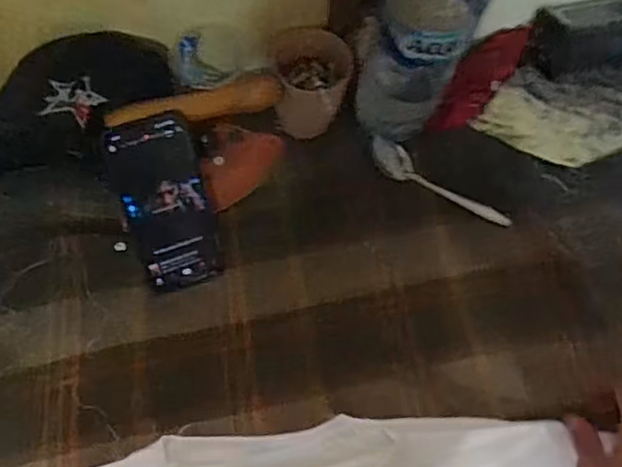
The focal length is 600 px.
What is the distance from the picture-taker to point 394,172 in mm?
660

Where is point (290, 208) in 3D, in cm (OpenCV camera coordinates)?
(-2.3, -2.6, 63.6)

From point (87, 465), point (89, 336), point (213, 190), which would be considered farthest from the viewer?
point (213, 190)

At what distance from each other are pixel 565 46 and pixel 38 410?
654 mm

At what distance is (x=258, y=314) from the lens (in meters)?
0.586

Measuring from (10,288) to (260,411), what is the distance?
0.270 meters

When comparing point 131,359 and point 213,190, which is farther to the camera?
point 213,190

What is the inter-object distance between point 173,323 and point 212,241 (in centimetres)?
9.0

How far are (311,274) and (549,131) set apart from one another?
298 mm

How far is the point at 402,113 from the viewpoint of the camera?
648 mm

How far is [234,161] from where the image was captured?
627 millimetres

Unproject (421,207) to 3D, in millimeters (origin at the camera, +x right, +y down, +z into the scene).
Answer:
(119, -27, 651)

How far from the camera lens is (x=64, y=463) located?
502 millimetres

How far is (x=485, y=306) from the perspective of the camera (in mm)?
608

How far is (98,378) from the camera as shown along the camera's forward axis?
21.14 inches

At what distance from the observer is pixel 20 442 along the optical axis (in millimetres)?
505

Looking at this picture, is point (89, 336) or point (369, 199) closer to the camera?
point (89, 336)

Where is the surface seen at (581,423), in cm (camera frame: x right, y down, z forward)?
(24.5, 17.3, 55.9)

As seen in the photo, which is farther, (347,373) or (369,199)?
(369,199)

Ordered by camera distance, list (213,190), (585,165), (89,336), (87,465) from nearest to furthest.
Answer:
(87,465), (89,336), (213,190), (585,165)

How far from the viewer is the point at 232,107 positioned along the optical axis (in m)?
0.578

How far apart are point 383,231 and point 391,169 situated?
7.0 centimetres

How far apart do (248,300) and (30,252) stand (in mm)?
221
